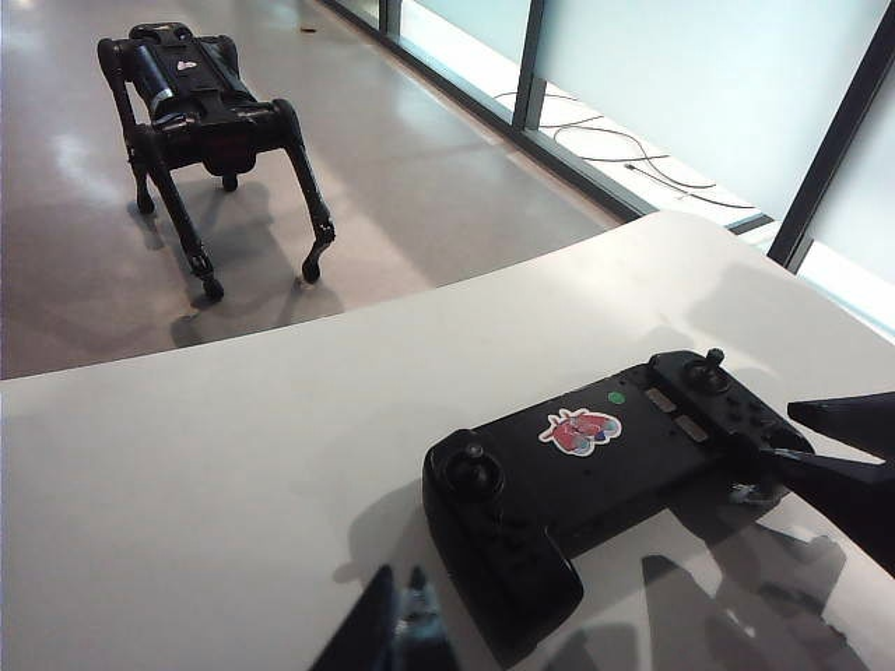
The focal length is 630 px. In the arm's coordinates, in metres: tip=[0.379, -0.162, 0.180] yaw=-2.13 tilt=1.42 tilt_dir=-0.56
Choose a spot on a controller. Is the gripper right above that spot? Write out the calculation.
Controller: pixel (523, 489)
Going straight down, the gripper lands: below the picture
Offset right in the picture ≈ 0.046 m
Offset up in the picture ≈ 0.163 m
Picture right, in the arm's axes = (cos(yaw), sin(yaw)) = (cos(-2.13), sin(-2.13)) = (-0.531, -0.848)
Picture up, in the arm's axes = (-sin(yaw), cos(yaw)) = (0.848, -0.531)
Move = offset right · picture right + offset up · picture up = 0.046 · (-0.531, -0.848) + 0.163 · (0.848, -0.531) = (0.114, -0.126) m
New position = tip + move = (0.379, -0.162) + (0.114, -0.126) = (0.493, -0.288) m
Distance to move = √(0.114² + (-0.126)²) = 0.170 m
Lined up (within 0.02 m)? 0.170 ≥ 0.02, so no
